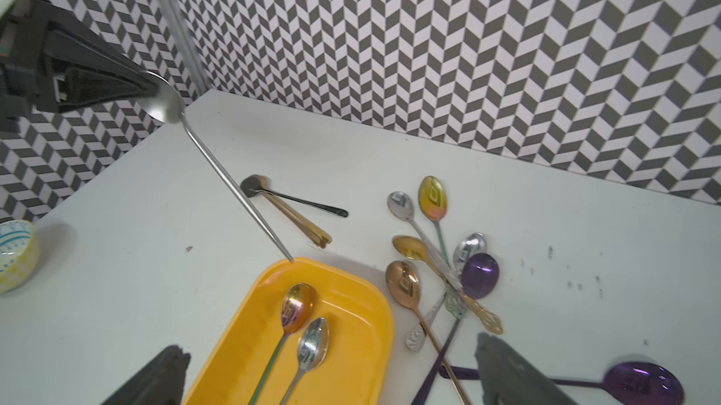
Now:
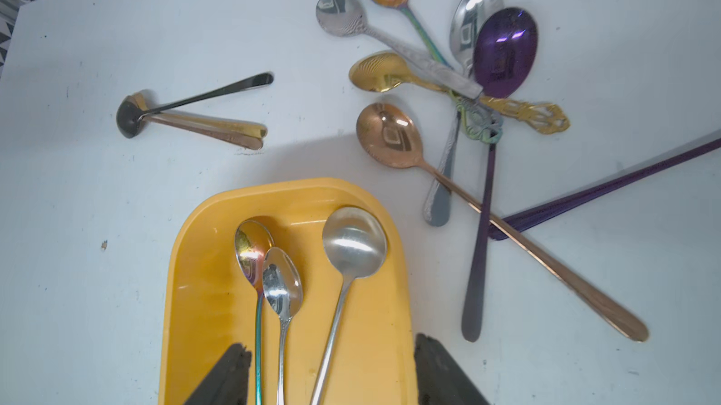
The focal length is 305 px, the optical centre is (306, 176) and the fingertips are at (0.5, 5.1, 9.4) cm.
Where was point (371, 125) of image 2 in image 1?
[396, 270]
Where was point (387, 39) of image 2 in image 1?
[421, 233]
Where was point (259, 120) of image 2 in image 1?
[329, 232]
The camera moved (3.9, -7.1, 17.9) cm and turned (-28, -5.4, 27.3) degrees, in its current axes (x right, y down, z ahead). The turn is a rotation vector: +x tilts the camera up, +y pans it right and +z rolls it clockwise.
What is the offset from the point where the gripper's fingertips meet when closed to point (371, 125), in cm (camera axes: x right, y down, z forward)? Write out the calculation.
In image 1: (396, 270)
Lens distortion: small, but non-square pixels can throw off triangulation
Estimated depth ≈ 23.0 cm
Right of the camera ≈ 4.8 cm
Down from the camera ≈ -3.6 cm
From the fingertips = (right, down, depth) - fingertips = (4.8, -3.6, 23.0) - (0.5, 5.1, 9.4) = (4.3, -8.7, 13.6) cm
If I closed now, would that point be between the fingertips? no
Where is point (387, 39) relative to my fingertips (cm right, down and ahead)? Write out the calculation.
In image 1: (421, 233)
Lens distortion: small, but non-square pixels can throw off triangulation
Estimated depth ≈ 24.7 cm
Right of the camera ≈ 6.5 cm
Down from the camera ≈ -10.4 cm
From the fingertips = (right, down, depth) - fingertips = (6.5, -10.4, 24.7) - (0.5, 5.1, 9.4) = (6.0, -15.5, 15.3) cm
If I closed now, would that point be between the fingertips? no
